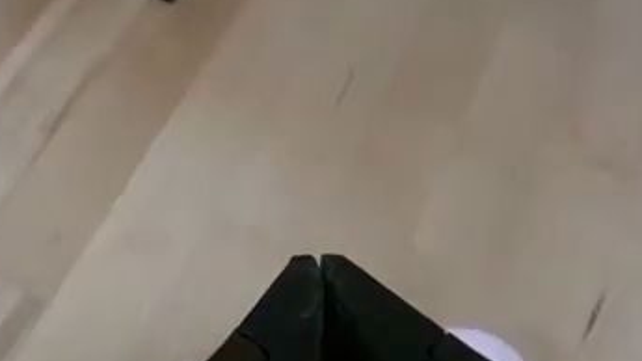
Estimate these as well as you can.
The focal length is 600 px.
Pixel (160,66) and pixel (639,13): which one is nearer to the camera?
Pixel (160,66)
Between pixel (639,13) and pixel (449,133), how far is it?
16.9 cm
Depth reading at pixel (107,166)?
29.8 cm
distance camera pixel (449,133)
35.1 cm
